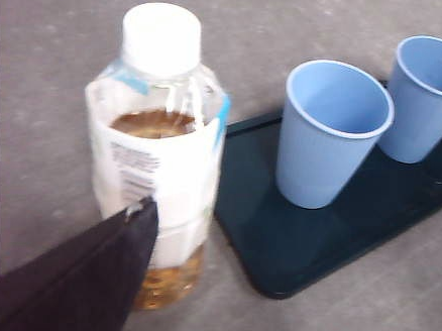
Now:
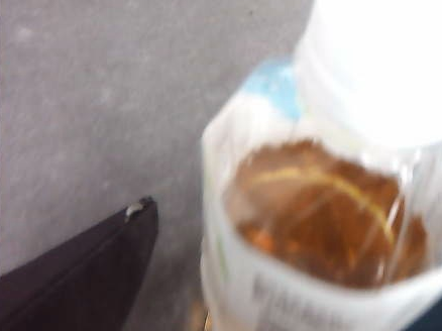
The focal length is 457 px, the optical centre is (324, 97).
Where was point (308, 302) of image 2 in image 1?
[136, 150]
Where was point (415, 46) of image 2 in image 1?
[159, 38]
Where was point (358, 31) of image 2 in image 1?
[138, 33]
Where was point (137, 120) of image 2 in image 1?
[45, 133]
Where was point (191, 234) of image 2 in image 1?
[91, 207]
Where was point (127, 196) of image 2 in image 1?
[40, 185]
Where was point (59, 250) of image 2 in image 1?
on the gripper
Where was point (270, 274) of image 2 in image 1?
[118, 138]
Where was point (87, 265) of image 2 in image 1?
on the gripper
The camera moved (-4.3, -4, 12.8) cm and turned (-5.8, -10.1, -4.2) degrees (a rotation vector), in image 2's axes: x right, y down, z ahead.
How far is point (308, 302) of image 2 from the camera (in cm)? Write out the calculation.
In image 1: (136, 150)
Lens distortion: small
With the camera's turn undone = (136, 150) rotated by (5.8, 10.1, 4.2) degrees = (224, 92)
Parallax in y = 92 - 302 = -210 px
Pixels from centre = 92 - 97 = -5 px
Depth = (focal length * move down - pixels from centre * move ahead) / parallax = (457 * (-4) - (-5) * 12.8) / (-210) = (-1828 - (-64)) / (-210) = -1764 / (-210) = 8.4 cm
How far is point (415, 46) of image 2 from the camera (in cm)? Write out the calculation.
In image 1: (159, 38)
Lens distortion: small
With the camera's turn undone = (159, 38) rotated by (5.8, 10.1, 4.2) degrees = (249, -15)
Parallax in x = 249 - 415 = -166 px
Pixels from centre = 249 - 324 = -75 px
Depth = (focal length * move right - pixels from centre * move ahead) / parallax = (457 * (-4.3) - (-75) * 12.8) / (-166) = (-1965.1 - (-960)) / (-166) = -1005.1 / (-166) = 6.1 cm
